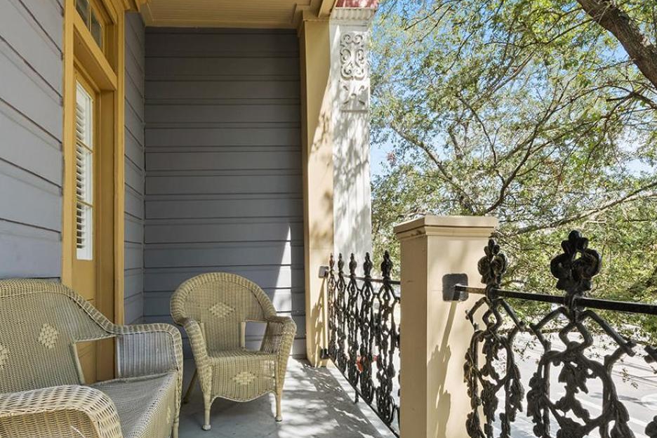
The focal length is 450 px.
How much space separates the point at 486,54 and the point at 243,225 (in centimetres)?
320

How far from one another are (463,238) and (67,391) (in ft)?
4.22

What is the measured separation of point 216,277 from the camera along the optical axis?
2922mm

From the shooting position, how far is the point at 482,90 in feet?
18.1

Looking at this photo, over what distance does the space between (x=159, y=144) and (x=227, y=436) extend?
2.68 metres

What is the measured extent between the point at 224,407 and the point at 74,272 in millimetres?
1211

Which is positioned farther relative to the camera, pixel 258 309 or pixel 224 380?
pixel 258 309

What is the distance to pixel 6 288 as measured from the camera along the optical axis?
1.33 m

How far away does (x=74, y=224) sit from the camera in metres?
2.20

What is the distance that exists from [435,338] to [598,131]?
15.7 feet

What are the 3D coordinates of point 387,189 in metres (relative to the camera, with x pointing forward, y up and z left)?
(9.10, 0.50, -1.05)

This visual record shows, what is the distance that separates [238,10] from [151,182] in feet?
5.38

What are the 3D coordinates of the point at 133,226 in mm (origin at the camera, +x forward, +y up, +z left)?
(3355, -63, 1563)

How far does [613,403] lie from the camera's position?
3.22 ft

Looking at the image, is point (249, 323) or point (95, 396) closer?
point (95, 396)

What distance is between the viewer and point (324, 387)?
302 centimetres

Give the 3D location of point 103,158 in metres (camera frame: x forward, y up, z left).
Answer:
(2.91, 0.41, 1.56)

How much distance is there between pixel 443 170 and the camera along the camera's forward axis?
767 centimetres

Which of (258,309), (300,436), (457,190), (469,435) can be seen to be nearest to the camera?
(469,435)

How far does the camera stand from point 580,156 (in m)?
5.82

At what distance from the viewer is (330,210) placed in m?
3.92

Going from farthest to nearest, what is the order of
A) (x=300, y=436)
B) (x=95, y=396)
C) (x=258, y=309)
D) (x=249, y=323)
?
1. (x=249, y=323)
2. (x=258, y=309)
3. (x=300, y=436)
4. (x=95, y=396)

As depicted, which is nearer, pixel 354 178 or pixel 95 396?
pixel 95 396
